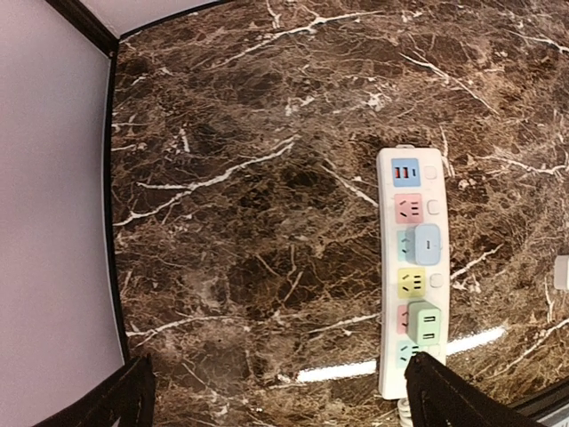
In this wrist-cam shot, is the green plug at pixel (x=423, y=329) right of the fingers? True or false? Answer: true
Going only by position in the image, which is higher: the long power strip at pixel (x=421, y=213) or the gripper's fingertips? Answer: the long power strip at pixel (x=421, y=213)
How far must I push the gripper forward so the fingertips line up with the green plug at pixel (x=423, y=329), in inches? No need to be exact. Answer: 5 in
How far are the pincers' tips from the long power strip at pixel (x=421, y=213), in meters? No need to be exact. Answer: 0.29 m
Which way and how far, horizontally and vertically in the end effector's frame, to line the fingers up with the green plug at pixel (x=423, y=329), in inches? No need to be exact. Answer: right by 6 in; down by 5 in
